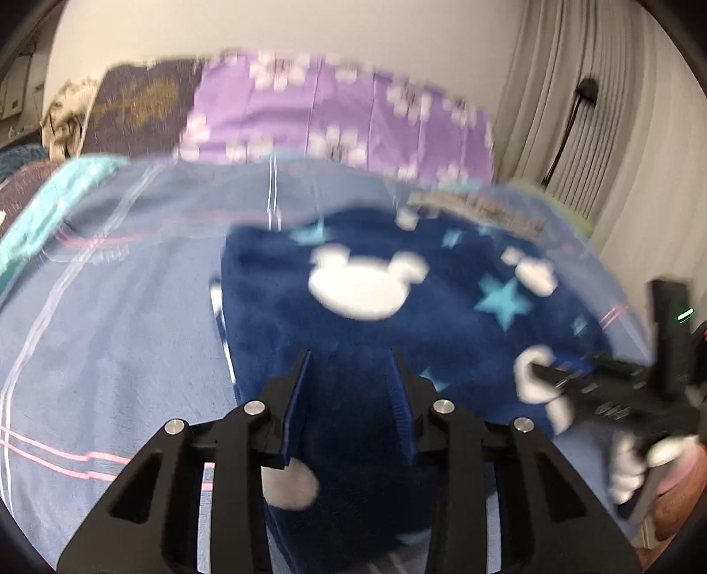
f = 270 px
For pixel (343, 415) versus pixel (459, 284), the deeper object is pixel (459, 284).
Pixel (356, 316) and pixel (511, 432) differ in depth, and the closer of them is pixel (511, 432).
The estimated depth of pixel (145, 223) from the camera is 13 in.
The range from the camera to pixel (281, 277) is 7 in.
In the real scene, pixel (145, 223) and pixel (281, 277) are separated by 14 in, point to point.
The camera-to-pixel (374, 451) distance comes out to 4 in.
